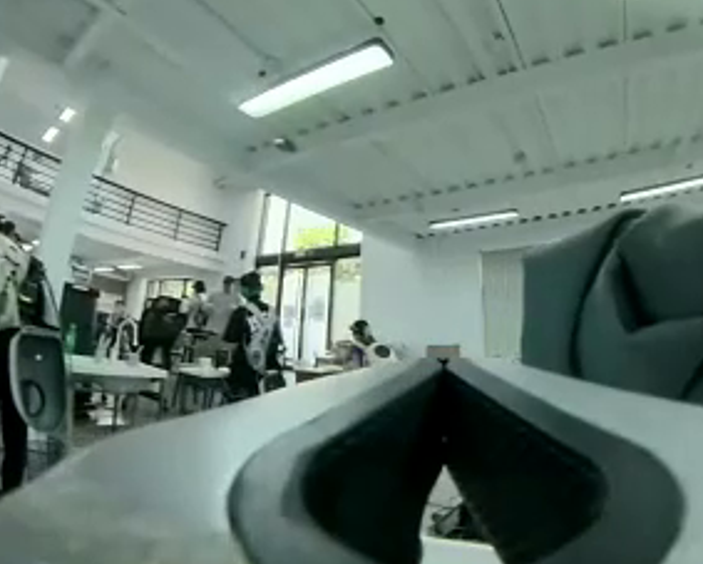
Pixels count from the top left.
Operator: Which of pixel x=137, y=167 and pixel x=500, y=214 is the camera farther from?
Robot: pixel x=137, y=167
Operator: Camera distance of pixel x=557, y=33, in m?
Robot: 1.65 meters
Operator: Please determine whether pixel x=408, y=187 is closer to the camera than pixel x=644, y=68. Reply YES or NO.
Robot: NO
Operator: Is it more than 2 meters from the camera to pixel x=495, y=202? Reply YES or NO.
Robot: YES
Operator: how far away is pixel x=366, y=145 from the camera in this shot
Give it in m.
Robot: 3.30 meters
